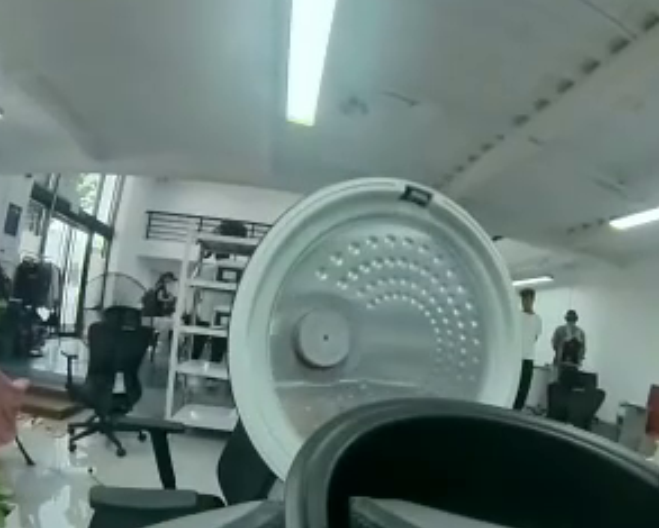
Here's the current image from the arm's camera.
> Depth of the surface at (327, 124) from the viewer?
The depth of the surface at (327, 124) is 2.91 meters.
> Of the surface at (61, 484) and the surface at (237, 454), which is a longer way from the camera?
Checking the surface at (61, 484) against the surface at (237, 454), the farther from the camera turns out to be the surface at (61, 484).
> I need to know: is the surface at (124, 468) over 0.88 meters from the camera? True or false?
true
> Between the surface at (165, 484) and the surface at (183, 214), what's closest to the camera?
Looking at the surface at (165, 484) and the surface at (183, 214), the camera sits closer to the surface at (165, 484).
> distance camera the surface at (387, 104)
The surface at (387, 104) lies at roughly 2.57 meters from the camera.
